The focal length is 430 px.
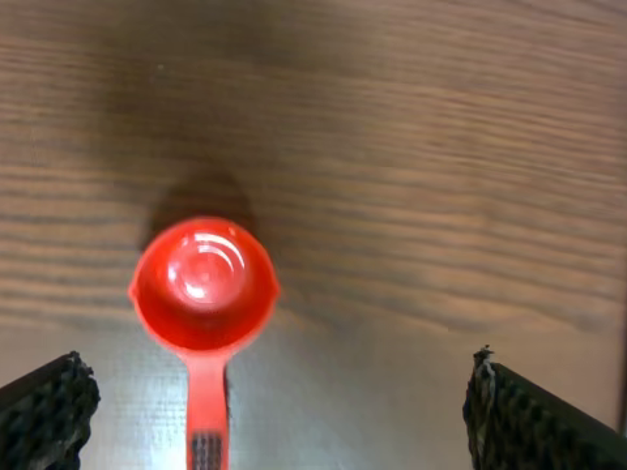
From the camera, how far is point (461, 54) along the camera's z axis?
25.3cm

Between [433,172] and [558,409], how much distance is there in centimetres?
18.9

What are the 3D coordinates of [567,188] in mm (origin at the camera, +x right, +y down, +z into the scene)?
(156, -29, 272)

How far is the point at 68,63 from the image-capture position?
20.3 cm

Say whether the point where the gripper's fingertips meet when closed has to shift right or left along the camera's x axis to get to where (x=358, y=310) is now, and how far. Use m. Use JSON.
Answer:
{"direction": "right", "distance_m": 0.033}

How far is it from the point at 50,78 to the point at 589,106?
31.1 cm

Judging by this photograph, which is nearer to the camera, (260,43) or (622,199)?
(260,43)

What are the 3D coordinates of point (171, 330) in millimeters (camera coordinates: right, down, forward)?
(-67, 46, 197)

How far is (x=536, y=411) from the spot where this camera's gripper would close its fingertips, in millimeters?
51

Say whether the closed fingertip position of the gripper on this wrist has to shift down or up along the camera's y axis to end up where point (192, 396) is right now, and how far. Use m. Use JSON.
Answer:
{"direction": "down", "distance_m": 0.046}

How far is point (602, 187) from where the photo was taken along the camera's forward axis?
10.95 inches

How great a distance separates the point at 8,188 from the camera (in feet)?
0.652

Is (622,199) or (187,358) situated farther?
(622,199)

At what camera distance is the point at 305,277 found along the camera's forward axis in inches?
9.24

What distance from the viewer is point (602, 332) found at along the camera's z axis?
0.281 metres

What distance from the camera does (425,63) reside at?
0.248 metres

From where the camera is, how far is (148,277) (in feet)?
0.622

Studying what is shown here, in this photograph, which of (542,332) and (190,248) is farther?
(542,332)

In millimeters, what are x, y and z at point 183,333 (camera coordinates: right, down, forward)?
(-63, 48, 200)

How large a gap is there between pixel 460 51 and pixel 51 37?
0.222 m

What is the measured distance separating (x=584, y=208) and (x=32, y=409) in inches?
11.91

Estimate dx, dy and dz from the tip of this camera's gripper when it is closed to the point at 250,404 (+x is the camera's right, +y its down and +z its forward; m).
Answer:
(-0.027, 0.059, 0.135)

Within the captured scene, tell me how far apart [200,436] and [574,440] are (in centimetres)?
18.5

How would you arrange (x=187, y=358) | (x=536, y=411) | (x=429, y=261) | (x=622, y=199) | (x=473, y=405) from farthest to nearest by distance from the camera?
(x=622, y=199) > (x=429, y=261) > (x=187, y=358) > (x=473, y=405) > (x=536, y=411)

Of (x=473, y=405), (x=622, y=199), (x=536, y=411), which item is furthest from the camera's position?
(x=622, y=199)

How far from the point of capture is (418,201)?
249 millimetres

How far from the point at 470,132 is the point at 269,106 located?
0.392 feet
